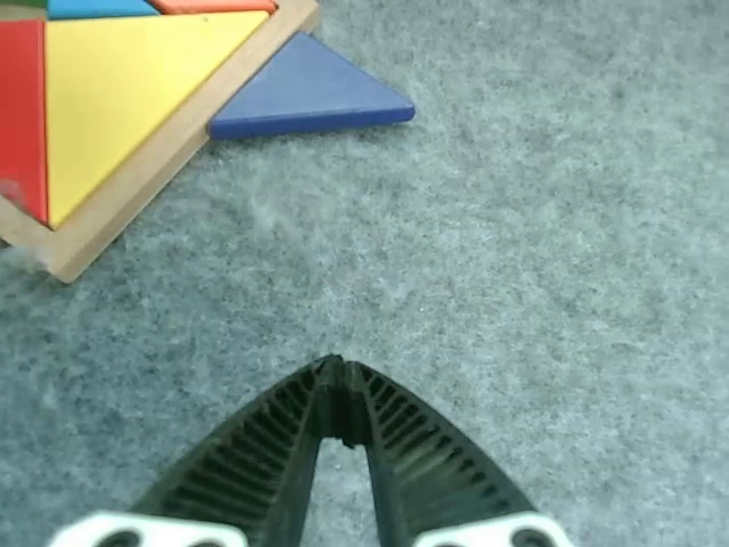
[request] how far apart the dark blue triangle near (302,92) and the surface at (679,467)
Tell me briefly.
[reply] approx 16.6 centimeters
[request] I'm trying to tell which is farther from the camera, the surface at (358,316) or the surface at (563,23). Answer in a sentence.
[reply] The surface at (563,23) is more distant.
[request] Camera-to-dark blue triangle near (302,92) range? Tell me briefly.
[reply] About 16.8 centimeters from the camera.
[request] Tell me how far into the scene the surface at (679,467) sits, measured from the camera. Tell me briefly.
[reply] About 15.6 centimeters from the camera.
[request] For this image, is the camera closer to the surface at (681,367) or not, when compared with the surface at (279,490)?
[reply] no
[request] Would you say the surface at (267,194) or the surface at (464,523) is farther from the camera? Answer in a sentence.
[reply] That's the surface at (267,194).
[request] What's the length of the vector from the surface at (464,523) to the surface at (358,316)? Answer in a sentence.
[reply] I get 8.4 centimeters.
[request] Can you estimate how far the surface at (681,367) is from the surface at (279,490)? Tell me briefly.
[reply] 14.0 centimeters or so.
